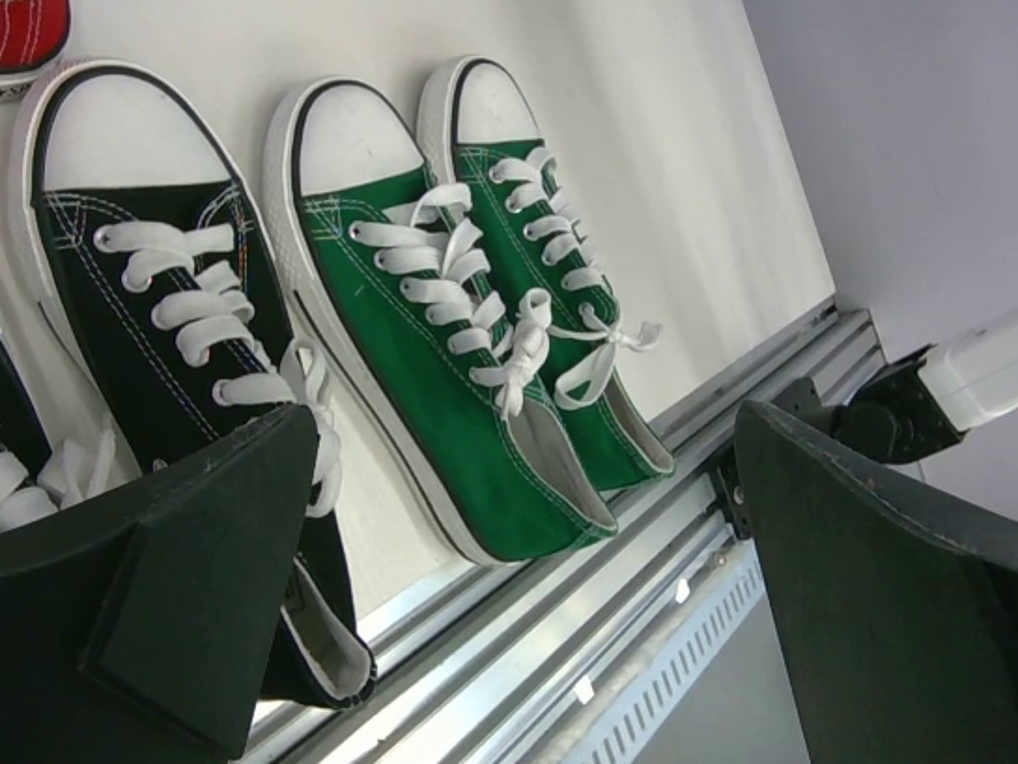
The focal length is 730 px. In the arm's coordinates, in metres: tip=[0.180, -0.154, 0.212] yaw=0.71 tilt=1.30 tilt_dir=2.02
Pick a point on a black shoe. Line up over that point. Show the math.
Black shoe: at (141, 241)
Spot straight below the gripper: (184, 494)
Offset right in the picture ≈ -0.044 m
Offset up in the picture ≈ 0.078 m
Picture right, in the arm's axes = (cos(yaw), sin(yaw)) = (cos(0.71), sin(0.71)) = (0.758, 0.652)
Picture up, in the arm's axes = (-sin(yaw), cos(yaw)) = (-0.652, 0.758)
Move = offset right × picture right + offset up × picture up = -0.044 × (0.758, 0.652) + 0.078 × (-0.652, 0.758) = (-0.084, 0.030) m
Goal = tip + move = (0.180, -0.154) + (-0.084, 0.030) = (0.096, -0.124) m
Length of the move = √((-0.084)² + 0.030²) = 0.089 m
Lined up already (within 0.02 m)? 0.089 ≥ 0.02, so no
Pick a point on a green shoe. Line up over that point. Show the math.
Green shoe: at (477, 129)
Spot straight below the gripper: (184, 494)
Offset right in the picture ≈ 0.110 m
Offset up in the picture ≈ 0.198 m
Picture right, in the arm's axes = (cos(yaw), sin(yaw)) = (cos(0.71), sin(0.71)) = (0.758, 0.652)
Picture up, in the arm's axes = (-sin(yaw), cos(yaw)) = (-0.652, 0.758)
Move = offset right × picture right + offset up × picture up = 0.110 × (0.758, 0.652) + 0.198 × (-0.652, 0.758) = (-0.046, 0.222) m
Goal = tip + move = (0.180, -0.154) + (-0.046, 0.222) = (0.134, 0.068) m
Length of the move = √((-0.046)² + 0.222²) = 0.227 m
Lined up already (within 0.02 m)? 0.227 ≥ 0.02, so no
